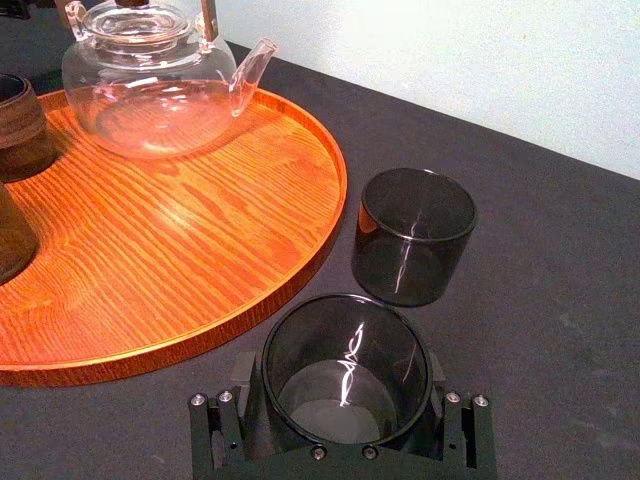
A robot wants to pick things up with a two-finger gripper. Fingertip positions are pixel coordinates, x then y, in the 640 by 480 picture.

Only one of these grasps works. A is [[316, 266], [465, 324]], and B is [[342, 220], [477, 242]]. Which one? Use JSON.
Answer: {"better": "B", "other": "slips"}

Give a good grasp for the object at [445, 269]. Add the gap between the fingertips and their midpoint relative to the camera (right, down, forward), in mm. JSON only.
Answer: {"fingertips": [[340, 219], [480, 257]], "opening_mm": 87, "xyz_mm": [53, -5, 242]}

